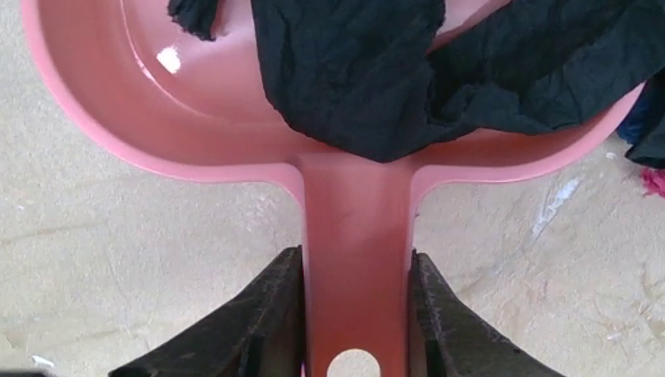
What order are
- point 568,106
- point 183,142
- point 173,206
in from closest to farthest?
point 568,106, point 183,142, point 173,206

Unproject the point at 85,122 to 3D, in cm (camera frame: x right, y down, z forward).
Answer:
(-5.4, -1.5, 12.9)

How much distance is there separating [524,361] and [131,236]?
0.150m

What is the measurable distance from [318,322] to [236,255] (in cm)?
6.8

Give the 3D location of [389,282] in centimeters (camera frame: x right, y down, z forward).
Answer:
(1.4, 2.2, 13.2)

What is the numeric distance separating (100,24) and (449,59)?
0.293ft

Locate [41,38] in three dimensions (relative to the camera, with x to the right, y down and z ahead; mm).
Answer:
(-61, -32, 123)

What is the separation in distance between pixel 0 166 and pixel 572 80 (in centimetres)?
17.3

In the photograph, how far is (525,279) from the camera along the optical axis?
0.189 metres

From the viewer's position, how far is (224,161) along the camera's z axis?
0.442 feet

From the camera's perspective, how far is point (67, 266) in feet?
0.665

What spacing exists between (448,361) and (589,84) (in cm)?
7.8

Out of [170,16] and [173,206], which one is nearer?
[170,16]

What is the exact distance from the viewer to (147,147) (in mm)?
134

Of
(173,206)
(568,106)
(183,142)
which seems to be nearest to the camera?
(568,106)

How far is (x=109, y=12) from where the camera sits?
15.1 centimetres

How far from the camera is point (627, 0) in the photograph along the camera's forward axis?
12.2cm

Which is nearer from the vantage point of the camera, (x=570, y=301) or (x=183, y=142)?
(x=183, y=142)

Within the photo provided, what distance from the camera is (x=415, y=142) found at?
0.420 ft

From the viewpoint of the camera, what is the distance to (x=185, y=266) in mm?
199

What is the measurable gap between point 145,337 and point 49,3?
12.8cm

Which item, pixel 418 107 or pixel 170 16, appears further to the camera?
pixel 170 16

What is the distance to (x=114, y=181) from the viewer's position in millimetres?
186
